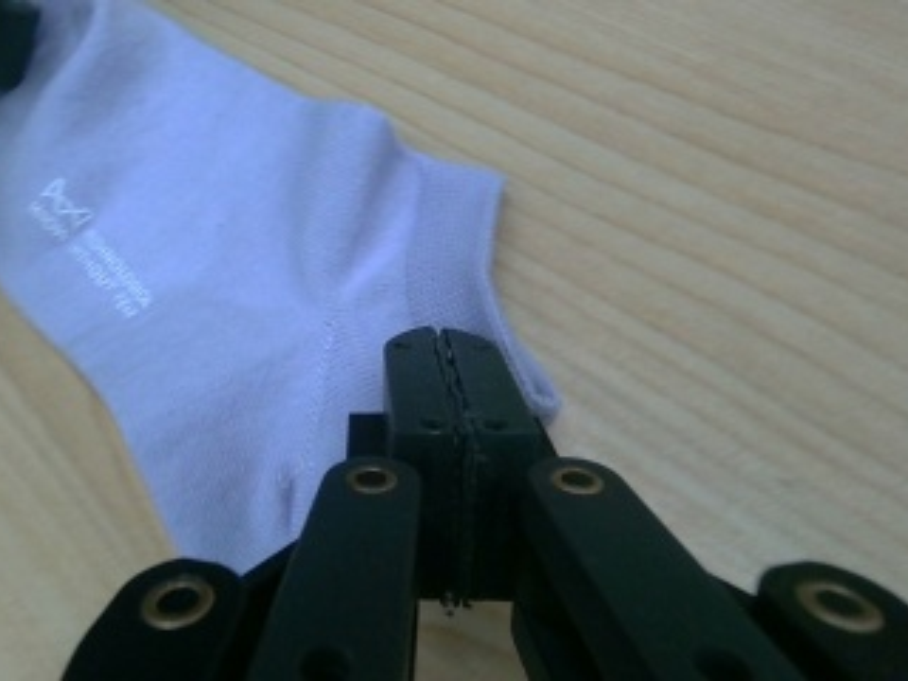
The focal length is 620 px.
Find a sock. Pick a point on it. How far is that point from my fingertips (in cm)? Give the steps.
Where the fingertips would meet: at (430, 376), depth ≈ 11.2 cm
Sock: at (214, 225), depth ≈ 12.4 cm
Ahead = object depth - fingertip depth = 12.4 - 11.2 = 1.2 cm
Right of the fingertips ≈ -4.2 cm
Down from the fingertips ≈ -2.9 cm
Straight-line distance = sqrt(ahead^2 + right^2 + down^2) = sqrt(1.2^2 + (-4.2)^2 + (-2.9)^2) = 5.2 cm
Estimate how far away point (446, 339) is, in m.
0.098
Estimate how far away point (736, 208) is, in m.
0.125
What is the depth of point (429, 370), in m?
0.089
